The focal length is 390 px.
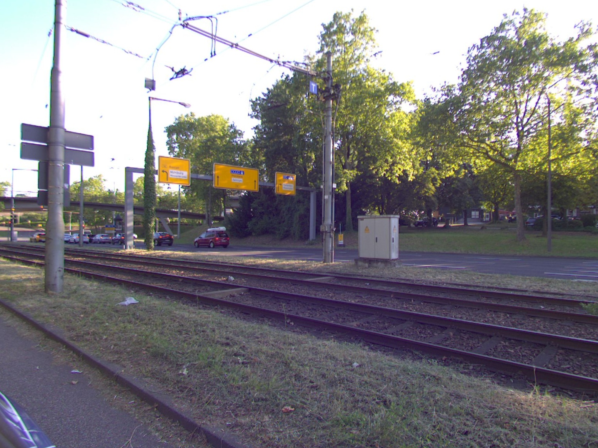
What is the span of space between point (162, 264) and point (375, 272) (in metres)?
11.6

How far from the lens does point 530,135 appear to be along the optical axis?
84.8 feet

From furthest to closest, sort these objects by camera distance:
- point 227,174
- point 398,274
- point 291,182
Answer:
point 291,182
point 227,174
point 398,274

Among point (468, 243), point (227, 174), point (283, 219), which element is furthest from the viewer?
point (283, 219)

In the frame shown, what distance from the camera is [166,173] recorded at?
2958cm

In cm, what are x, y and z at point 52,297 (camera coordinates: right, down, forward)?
(-497, 145, 810)

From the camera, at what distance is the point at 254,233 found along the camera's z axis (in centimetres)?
4953

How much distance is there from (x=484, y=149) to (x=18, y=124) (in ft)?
95.7

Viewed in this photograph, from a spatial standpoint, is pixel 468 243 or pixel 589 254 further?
pixel 468 243

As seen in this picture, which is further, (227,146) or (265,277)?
(227,146)

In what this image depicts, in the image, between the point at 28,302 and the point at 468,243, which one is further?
the point at 468,243

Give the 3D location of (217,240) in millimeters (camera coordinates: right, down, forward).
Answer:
(-7945, 1542, 38147)

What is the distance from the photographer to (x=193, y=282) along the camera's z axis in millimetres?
11306

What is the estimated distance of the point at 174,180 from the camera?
30.0 meters

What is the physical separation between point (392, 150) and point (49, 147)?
29.2 meters

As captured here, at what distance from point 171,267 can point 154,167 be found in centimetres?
1180

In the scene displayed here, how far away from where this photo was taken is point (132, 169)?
2811cm

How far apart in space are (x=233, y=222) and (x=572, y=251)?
3706 centimetres

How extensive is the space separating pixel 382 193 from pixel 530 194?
14554 mm

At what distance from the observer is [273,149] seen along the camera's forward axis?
145ft

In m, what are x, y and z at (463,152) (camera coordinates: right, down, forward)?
(13.58, -5.75, 31.04)

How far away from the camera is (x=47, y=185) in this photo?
8.71 meters

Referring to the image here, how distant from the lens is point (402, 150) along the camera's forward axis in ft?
111
